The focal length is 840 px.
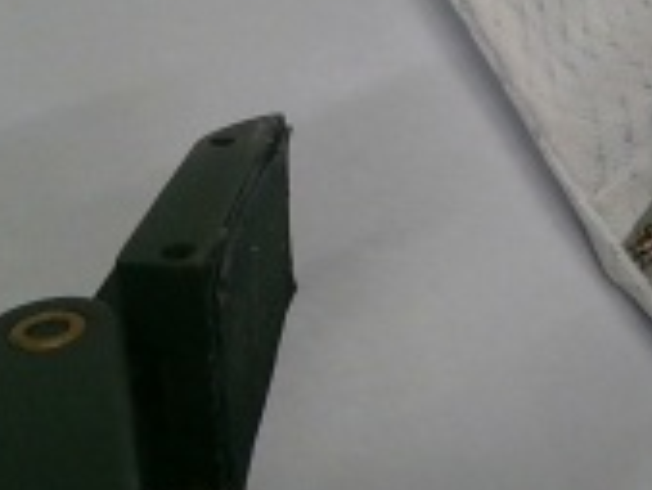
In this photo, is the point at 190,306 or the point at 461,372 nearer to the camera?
the point at 190,306

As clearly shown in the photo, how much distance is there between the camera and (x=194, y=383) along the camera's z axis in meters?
0.079

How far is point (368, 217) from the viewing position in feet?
0.492

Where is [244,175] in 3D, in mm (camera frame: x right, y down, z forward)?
(-9, -8, 92)

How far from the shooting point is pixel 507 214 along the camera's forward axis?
0.513 ft

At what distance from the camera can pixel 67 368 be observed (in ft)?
0.228

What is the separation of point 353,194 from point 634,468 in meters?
0.070

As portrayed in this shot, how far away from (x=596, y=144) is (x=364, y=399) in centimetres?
6.7

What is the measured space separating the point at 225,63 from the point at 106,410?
0.098 m

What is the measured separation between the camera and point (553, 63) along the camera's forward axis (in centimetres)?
16.3

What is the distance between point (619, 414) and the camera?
0.490ft

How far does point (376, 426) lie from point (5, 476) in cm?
8.7

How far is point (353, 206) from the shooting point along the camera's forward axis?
0.492ft

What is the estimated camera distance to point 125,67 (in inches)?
5.84

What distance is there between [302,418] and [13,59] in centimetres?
7.7

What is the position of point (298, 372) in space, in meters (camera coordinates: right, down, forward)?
(-0.004, 0.021, 0.140)

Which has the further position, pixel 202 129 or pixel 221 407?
pixel 202 129

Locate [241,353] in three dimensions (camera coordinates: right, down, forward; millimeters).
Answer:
(-8, 10, 84)

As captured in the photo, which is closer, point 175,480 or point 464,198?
point 175,480

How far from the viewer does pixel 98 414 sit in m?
0.065
